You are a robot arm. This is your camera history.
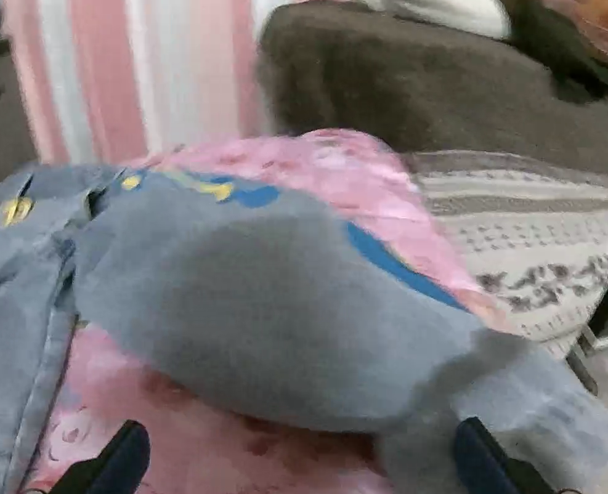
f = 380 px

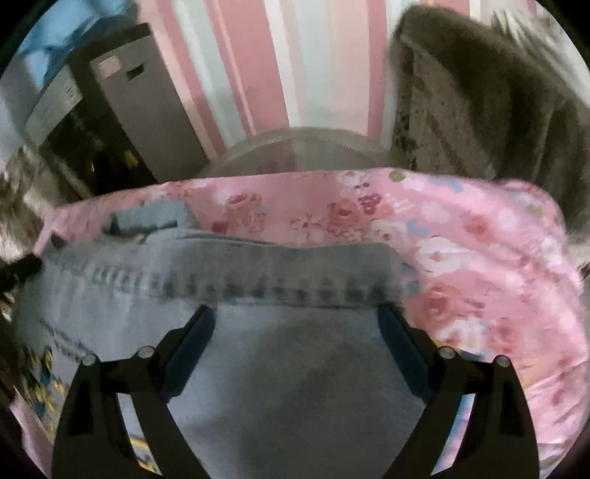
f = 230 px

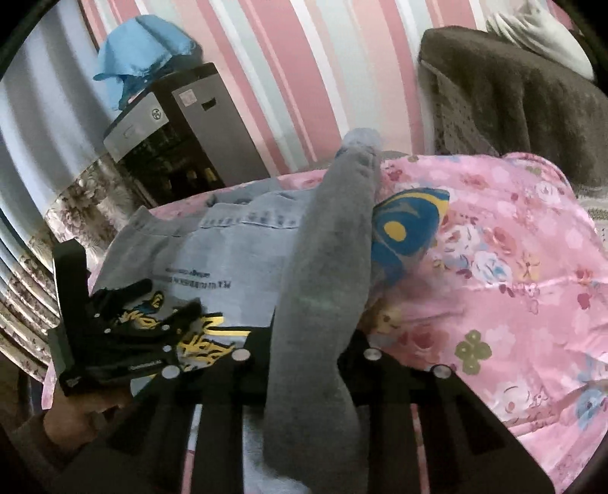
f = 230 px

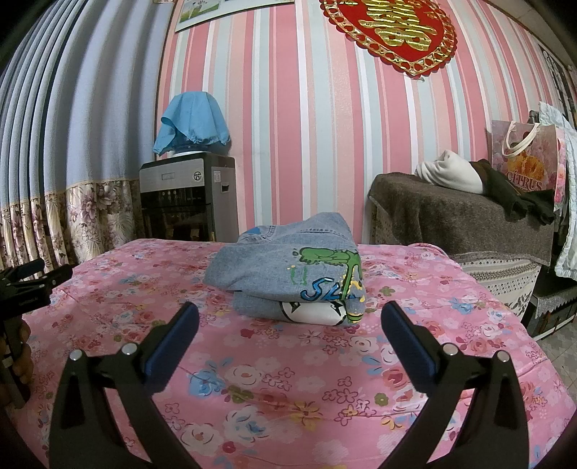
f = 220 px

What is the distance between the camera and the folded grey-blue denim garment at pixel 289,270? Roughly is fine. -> 0.28 metres
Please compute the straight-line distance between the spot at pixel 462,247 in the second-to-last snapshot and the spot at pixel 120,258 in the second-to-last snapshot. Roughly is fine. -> 0.44 metres
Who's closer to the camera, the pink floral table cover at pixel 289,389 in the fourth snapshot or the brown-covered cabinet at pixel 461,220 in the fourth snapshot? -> the pink floral table cover
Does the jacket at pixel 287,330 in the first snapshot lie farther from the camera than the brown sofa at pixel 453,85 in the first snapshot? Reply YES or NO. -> NO
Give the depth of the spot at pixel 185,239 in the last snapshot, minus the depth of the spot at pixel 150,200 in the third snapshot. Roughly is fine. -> 0.15 metres
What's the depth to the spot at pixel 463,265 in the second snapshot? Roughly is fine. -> 0.14 metres
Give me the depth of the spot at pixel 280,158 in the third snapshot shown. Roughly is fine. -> 0.89 metres
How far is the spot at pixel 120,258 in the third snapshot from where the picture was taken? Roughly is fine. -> 0.28 metres
